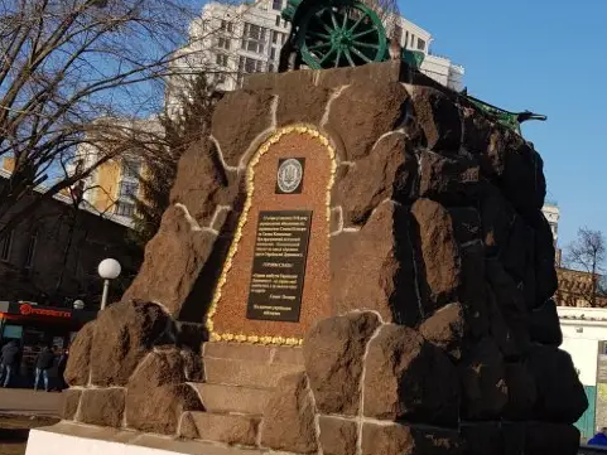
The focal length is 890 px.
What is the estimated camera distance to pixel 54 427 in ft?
25.4

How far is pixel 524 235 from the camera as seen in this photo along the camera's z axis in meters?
8.23

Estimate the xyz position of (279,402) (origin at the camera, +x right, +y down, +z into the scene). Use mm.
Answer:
(-165, 1253, 6476)

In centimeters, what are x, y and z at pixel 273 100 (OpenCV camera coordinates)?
(-27, -116, 815)

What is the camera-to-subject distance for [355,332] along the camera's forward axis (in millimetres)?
6314

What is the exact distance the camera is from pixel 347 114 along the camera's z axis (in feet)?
24.4

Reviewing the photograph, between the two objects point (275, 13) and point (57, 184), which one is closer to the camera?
point (57, 184)

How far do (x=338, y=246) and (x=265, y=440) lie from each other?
1598 millimetres

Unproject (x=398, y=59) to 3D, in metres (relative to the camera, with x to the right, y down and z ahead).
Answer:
(0.80, -1.42, 7.46)

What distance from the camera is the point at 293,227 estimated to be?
7.65 metres

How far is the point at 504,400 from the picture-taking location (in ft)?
22.8

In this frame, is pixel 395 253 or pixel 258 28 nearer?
pixel 395 253

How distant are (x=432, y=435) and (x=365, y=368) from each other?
0.66 meters

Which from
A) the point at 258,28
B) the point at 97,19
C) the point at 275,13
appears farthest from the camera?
the point at 275,13

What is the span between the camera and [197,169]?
27.0 feet

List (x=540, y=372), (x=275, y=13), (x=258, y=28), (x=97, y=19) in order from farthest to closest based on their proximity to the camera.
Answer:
(x=275, y=13) → (x=258, y=28) → (x=97, y=19) → (x=540, y=372)

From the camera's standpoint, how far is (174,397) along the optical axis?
7.15m

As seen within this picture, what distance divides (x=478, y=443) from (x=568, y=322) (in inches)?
739

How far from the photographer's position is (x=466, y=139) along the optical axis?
770cm

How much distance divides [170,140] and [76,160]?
3.48m

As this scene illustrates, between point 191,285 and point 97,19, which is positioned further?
point 97,19

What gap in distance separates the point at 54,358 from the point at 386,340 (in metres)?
22.5

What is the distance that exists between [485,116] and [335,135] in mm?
1555
